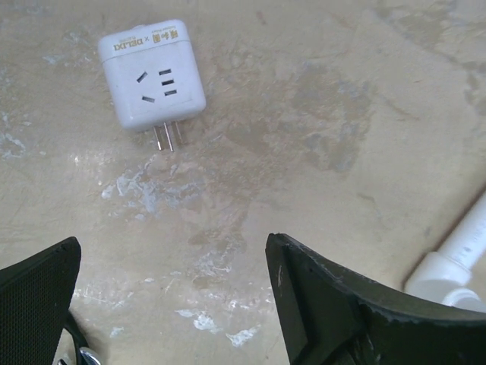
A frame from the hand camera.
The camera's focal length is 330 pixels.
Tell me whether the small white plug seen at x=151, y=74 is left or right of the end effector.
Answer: I'd say left.
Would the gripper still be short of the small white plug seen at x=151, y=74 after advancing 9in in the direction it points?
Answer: No
